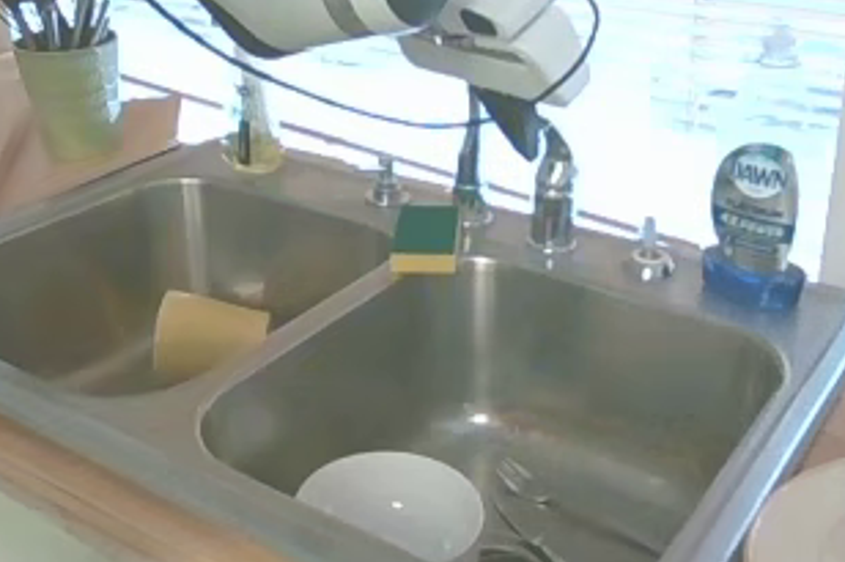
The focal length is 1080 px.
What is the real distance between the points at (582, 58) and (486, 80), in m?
0.094
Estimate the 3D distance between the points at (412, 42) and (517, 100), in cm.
10.7
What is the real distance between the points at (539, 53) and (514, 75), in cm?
5.1
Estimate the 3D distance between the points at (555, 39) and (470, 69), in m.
0.108
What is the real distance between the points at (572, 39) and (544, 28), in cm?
2.5
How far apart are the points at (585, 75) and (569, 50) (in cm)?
2.7
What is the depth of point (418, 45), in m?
0.931
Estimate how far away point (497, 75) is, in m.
0.868
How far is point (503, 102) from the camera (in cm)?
91.4
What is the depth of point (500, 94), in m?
0.906
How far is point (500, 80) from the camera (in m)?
0.872
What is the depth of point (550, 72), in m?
0.809
